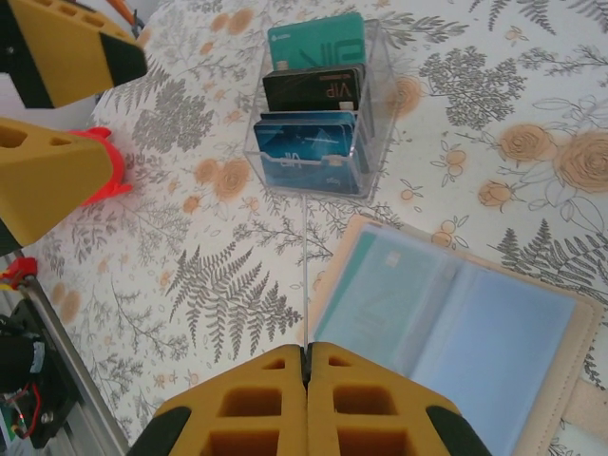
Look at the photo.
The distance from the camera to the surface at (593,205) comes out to 21cm.
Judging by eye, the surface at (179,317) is 35cm from the camera.
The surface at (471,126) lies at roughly 27cm from the camera.
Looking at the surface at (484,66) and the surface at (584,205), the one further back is the surface at (484,66).
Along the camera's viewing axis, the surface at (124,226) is 45cm out.
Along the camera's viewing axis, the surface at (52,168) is 12cm out.
